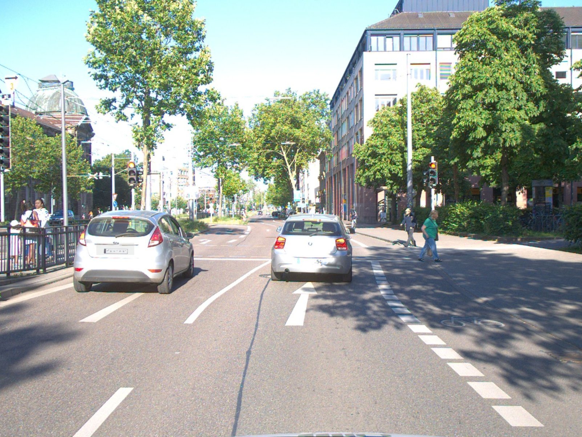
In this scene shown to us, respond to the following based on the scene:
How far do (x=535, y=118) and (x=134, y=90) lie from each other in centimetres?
1924

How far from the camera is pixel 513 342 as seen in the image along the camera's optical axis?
7.14 metres

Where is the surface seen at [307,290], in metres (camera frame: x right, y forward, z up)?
(0.32, 11.52, -1.34)

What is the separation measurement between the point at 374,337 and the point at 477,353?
4.37 feet

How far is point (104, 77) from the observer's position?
84.5ft

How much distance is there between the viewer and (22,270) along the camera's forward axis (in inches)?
475

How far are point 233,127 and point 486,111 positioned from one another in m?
42.2

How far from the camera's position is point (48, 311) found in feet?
29.3

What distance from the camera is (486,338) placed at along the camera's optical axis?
7.26 meters

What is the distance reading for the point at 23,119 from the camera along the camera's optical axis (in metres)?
73.9

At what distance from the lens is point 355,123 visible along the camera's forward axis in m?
73.1

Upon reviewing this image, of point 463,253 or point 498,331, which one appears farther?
point 463,253

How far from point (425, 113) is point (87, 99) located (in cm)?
2390

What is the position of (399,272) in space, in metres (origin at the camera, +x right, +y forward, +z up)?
(2.72, 14.57, -1.29)

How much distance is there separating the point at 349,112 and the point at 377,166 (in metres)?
36.6

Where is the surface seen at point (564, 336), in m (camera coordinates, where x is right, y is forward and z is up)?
(3.51, 7.41, -1.44)

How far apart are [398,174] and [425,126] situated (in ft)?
12.9

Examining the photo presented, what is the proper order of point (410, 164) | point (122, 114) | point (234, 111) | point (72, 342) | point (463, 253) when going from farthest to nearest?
point (234, 111)
point (410, 164)
point (122, 114)
point (463, 253)
point (72, 342)

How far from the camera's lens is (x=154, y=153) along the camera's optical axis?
28.0 meters

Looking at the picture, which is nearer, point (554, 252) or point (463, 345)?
point (463, 345)

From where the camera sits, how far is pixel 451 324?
27.2 ft

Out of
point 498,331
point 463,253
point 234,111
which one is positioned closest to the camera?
point 498,331

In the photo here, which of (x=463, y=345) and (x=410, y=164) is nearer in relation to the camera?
(x=463, y=345)
